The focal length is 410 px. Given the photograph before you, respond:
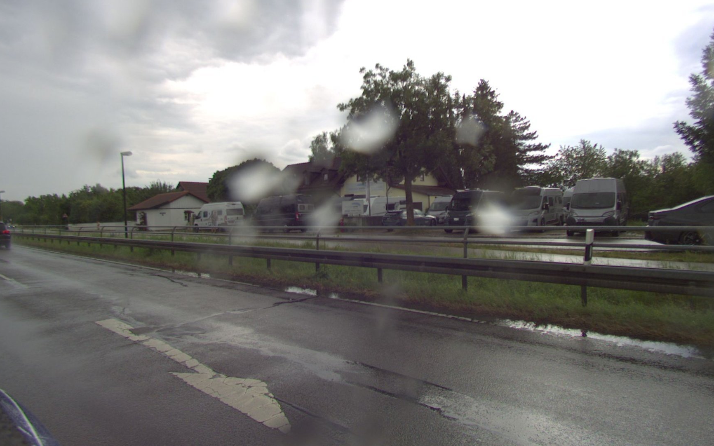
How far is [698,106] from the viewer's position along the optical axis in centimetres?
2438

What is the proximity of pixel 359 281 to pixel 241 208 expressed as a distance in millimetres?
29554

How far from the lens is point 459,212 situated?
2370cm

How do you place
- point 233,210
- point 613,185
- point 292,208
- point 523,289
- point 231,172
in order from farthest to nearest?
point 231,172, point 233,210, point 292,208, point 613,185, point 523,289

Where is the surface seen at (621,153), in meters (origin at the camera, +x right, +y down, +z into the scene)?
(19.00, -4.87, 29.63)

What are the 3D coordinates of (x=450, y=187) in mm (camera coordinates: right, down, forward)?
(10769, -3974, 47618)

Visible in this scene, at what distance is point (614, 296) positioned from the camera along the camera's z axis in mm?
7143

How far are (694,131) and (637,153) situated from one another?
4.88 metres

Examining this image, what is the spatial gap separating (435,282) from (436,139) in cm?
1428

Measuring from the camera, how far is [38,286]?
32.1 ft

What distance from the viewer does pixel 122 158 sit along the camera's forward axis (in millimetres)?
24040

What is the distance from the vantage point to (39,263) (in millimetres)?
15471

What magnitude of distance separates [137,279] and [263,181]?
30.0 metres

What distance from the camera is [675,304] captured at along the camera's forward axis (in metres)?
6.42

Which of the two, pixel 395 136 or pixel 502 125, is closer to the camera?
pixel 395 136

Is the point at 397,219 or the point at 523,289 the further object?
the point at 397,219

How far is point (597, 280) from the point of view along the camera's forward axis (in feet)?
19.7

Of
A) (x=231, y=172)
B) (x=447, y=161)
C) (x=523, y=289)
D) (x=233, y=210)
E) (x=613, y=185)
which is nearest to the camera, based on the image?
(x=523, y=289)

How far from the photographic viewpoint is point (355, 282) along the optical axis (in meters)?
9.19

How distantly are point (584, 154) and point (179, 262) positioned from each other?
198 feet

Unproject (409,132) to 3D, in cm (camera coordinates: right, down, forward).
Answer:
(288, -489, 2272)

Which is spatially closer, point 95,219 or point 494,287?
point 494,287

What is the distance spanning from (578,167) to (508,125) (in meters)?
40.2
